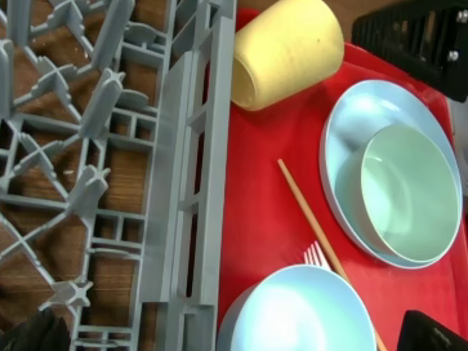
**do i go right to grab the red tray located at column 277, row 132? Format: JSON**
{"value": true}

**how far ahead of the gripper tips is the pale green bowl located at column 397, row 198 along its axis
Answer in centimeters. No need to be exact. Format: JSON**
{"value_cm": 30}

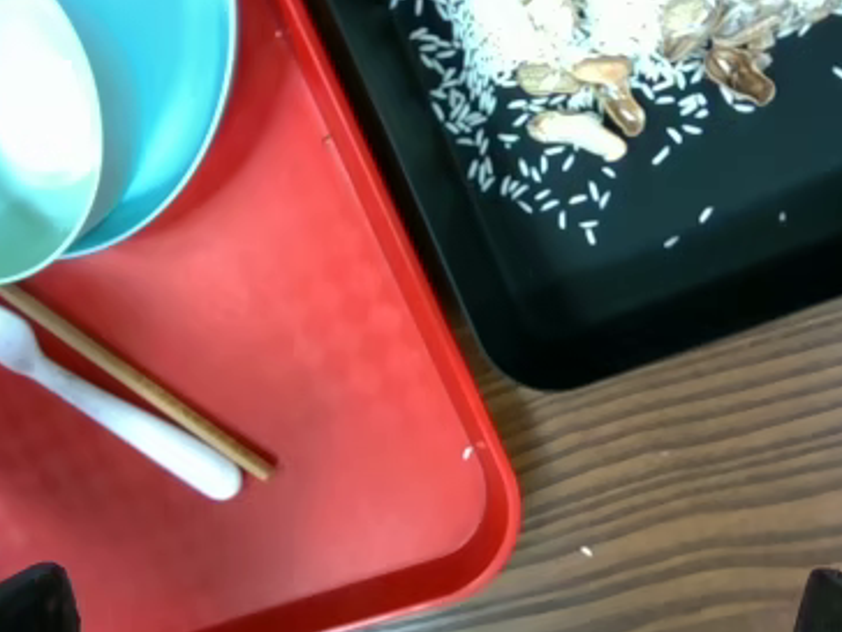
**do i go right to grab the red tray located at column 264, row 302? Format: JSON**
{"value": false}

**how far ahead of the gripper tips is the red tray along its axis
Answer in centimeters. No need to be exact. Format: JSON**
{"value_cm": 21}

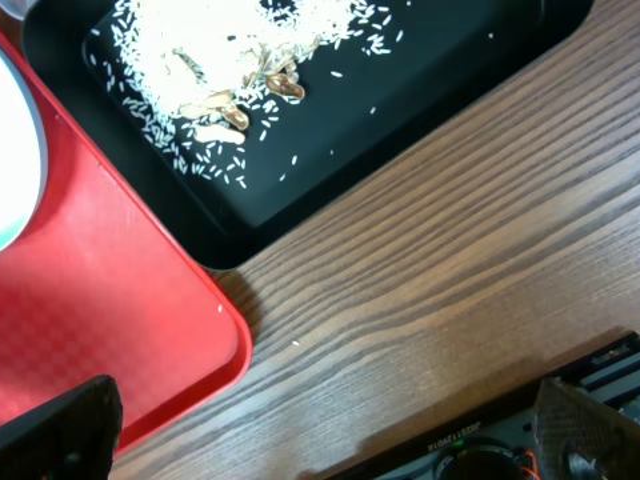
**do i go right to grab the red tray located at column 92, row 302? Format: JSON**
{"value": false}

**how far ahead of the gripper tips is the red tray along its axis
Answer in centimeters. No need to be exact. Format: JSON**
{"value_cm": 22}

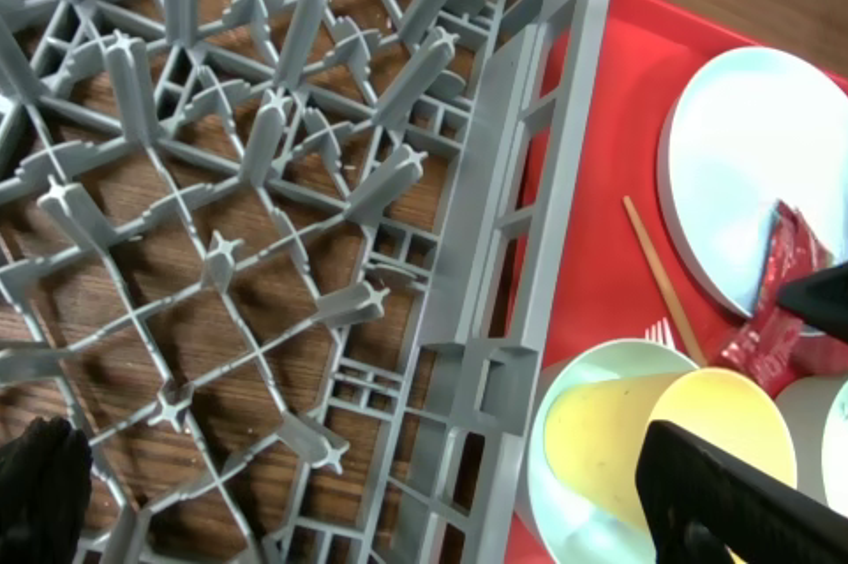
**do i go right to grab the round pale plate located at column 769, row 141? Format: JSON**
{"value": true}

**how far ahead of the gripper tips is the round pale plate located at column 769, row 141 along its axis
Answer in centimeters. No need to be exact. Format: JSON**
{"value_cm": 30}

